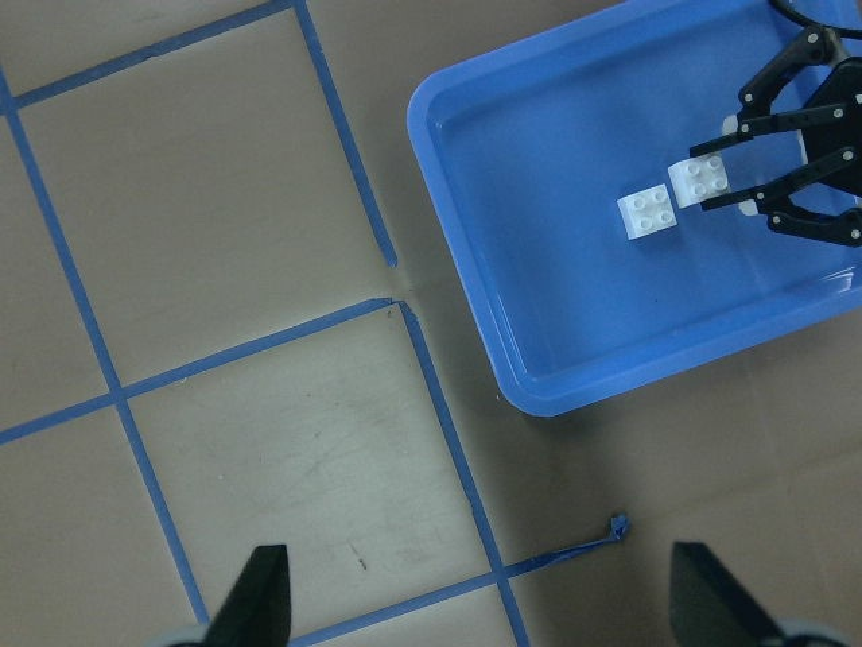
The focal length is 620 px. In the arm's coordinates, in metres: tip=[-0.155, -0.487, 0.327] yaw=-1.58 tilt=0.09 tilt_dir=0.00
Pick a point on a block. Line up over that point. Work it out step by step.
Block: at (648, 209)
Spot straight below the gripper: (454, 389)
Error right in the image ≈ 0.146 m
Error up in the image ≈ 0.135 m
Image right, in the arm's axes = (cos(yaw), sin(yaw)) = (cos(-1.58), sin(-1.58)) = (-0.009, -1.000)
Image up, in the arm's axes = (-sin(yaw), cos(yaw)) = (1.000, -0.009)
Move = error right × image right + error up × image up = 0.146 × (-0.009, -1.000) + 0.135 × (1.000, -0.009) = (0.134, -0.147) m
New position = tip + move = (-0.155, -0.487) + (0.134, -0.147) = (-0.021, -0.634) m
Distance to move = √(0.134² + (-0.147)²) = 0.199 m
Lined up before moving (within 0.02 m)? 0.199 ≥ 0.02, so no
